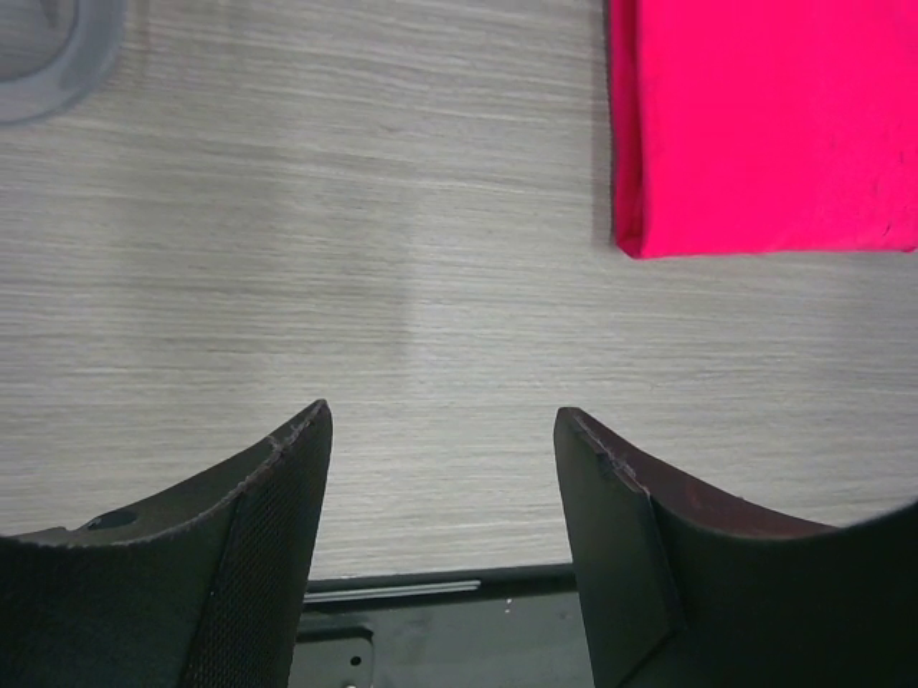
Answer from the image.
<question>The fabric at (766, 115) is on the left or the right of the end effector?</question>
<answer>right</answer>
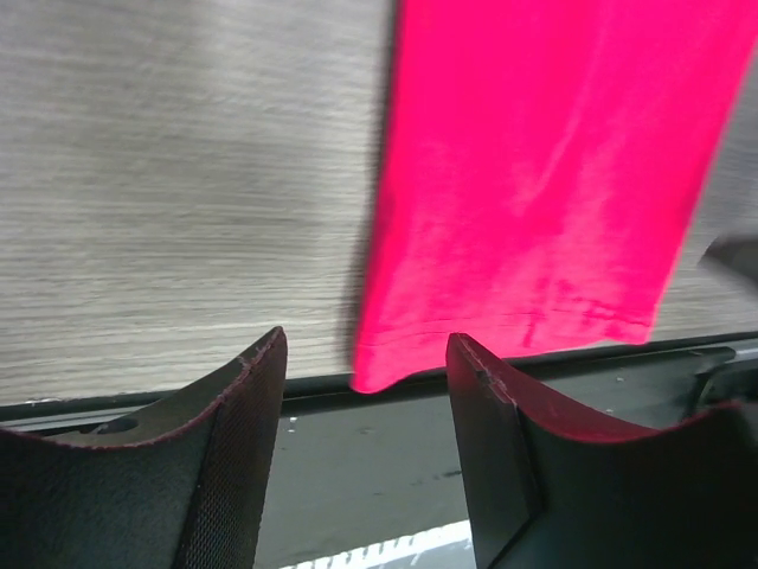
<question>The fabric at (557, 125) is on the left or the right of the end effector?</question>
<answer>right</answer>
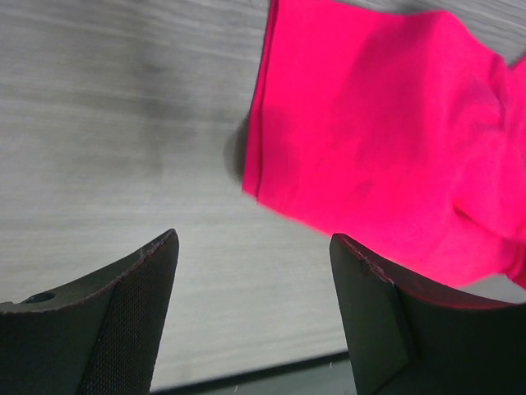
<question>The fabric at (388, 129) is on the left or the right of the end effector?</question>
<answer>right</answer>
